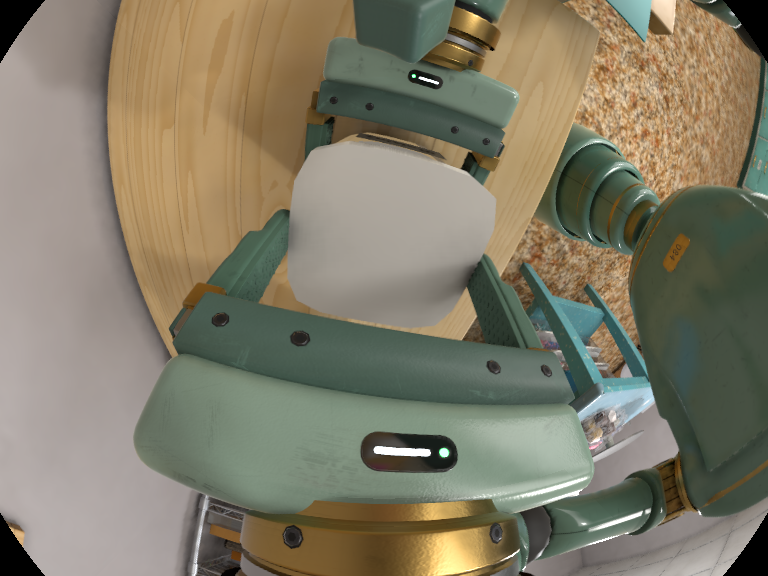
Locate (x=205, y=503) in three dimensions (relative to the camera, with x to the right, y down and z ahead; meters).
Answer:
(-0.573, 0.692, 0.523)

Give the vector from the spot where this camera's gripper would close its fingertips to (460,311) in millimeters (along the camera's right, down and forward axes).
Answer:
(102, 56, 199)

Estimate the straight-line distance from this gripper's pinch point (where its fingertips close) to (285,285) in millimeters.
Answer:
215

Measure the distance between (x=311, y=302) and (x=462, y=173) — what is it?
0.379 ft

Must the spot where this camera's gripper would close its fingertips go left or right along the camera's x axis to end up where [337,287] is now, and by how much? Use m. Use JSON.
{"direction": "left", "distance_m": 0.028}

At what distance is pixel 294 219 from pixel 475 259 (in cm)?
10.0

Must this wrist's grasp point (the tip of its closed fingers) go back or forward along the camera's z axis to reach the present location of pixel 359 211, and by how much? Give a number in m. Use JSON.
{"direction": "back", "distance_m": 0.024}

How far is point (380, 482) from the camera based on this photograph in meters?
0.04

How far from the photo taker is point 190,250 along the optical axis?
0.29 metres

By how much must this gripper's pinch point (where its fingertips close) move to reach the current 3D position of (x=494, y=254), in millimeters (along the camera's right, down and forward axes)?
(128, -15, 143)

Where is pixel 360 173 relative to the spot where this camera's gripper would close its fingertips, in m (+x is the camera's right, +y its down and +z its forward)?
(-0.011, -0.028, -0.035)

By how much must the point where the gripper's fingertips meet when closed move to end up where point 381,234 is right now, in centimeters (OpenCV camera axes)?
(-0.2, -0.3, -1.6)

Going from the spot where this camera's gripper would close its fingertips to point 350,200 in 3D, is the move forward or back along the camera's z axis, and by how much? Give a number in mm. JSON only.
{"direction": "back", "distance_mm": 27}

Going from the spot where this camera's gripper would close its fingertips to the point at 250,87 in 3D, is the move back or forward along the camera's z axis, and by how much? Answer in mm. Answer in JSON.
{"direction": "forward", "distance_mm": 28}

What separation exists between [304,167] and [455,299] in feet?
0.38

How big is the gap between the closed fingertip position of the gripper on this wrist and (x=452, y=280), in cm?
4.4

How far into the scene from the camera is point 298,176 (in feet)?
0.38

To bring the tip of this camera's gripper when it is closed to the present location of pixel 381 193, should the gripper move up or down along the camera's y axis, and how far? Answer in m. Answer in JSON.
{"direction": "up", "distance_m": 0.020}

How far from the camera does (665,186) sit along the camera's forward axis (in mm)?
910

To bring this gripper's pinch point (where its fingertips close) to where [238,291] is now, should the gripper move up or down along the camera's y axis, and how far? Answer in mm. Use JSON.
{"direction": "down", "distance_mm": 26}
